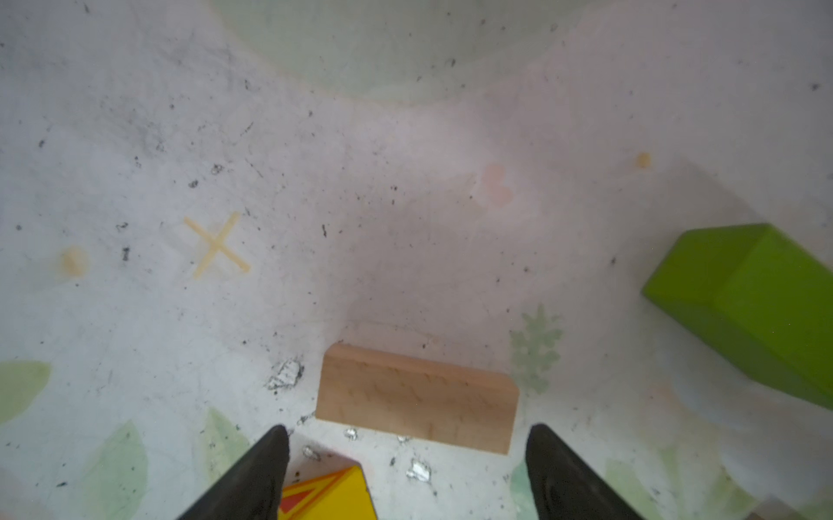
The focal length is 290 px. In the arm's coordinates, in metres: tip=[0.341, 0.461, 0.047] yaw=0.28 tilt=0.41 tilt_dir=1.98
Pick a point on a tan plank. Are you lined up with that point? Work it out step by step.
Tan plank: pixel (417, 399)
Going straight down, the gripper lands at: (407, 414)
Gap right in the image ≈ 0.004 m
Gap up in the image ≈ 0.005 m
Image right, in the arm's axes = (cos(yaw), sin(yaw)) = (cos(0.28), sin(0.28)) = (0.961, 0.276)
Image up, in the arm's axes = (-sin(yaw), cos(yaw)) = (-0.276, 0.961)
Move = gap right * image right + gap up * image up = 0.004 * (0.961, 0.276) + 0.005 * (-0.276, 0.961) = (0.002, 0.006) m
Goal = tip + move = (0.341, 0.461) + (0.002, 0.006) = (0.343, 0.467) m
Length of the move = sqrt(0.002^2 + 0.006^2) = 0.006 m
Lined up (within 0.02 m)? 0.006 < 0.02, so yes
